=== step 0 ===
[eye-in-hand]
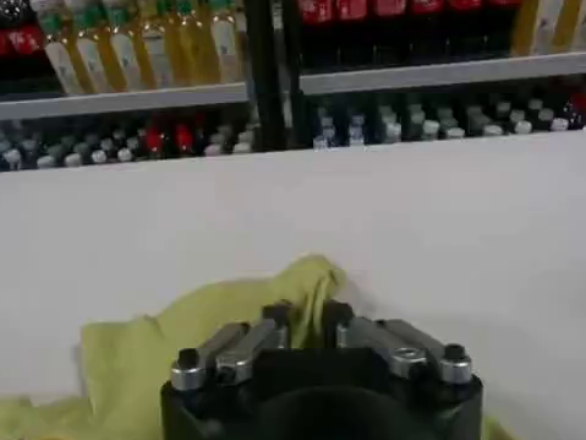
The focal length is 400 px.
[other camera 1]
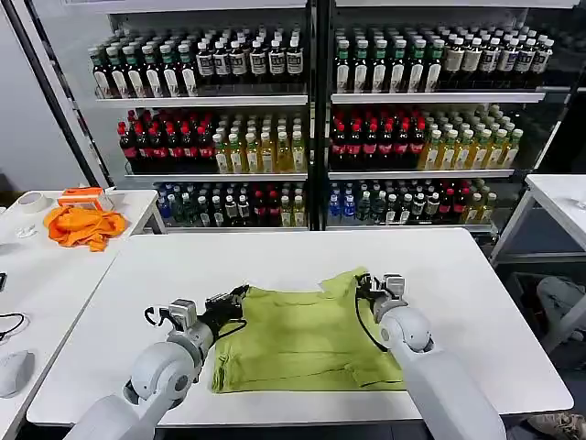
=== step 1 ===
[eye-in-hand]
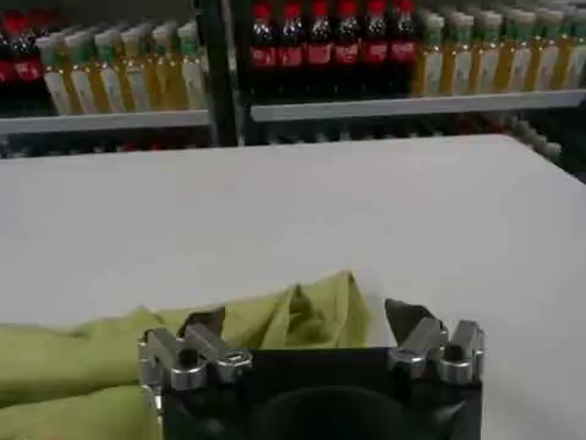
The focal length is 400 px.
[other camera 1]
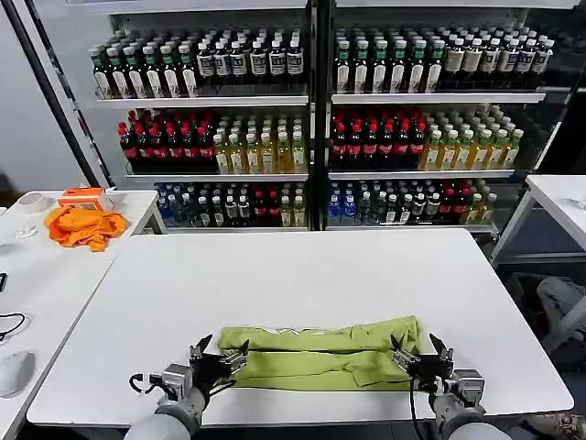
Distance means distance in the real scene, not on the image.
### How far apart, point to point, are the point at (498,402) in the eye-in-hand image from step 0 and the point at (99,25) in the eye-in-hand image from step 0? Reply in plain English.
The point at (99,25) in the eye-in-hand image from step 0 lies at a distance from the point at (498,402) in the eye-in-hand image from step 0 of about 960 mm.

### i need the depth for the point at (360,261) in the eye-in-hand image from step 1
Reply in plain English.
The point at (360,261) in the eye-in-hand image from step 1 appears at a camera distance of 351 mm.

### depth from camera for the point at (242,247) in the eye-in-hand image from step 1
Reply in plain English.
Relative to the camera, the point at (242,247) in the eye-in-hand image from step 1 sits at a depth of 376 mm.

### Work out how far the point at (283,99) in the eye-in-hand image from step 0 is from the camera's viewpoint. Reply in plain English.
Looking through the camera, the point at (283,99) in the eye-in-hand image from step 0 is about 774 mm away.

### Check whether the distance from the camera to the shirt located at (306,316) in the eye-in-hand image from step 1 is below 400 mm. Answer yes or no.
yes

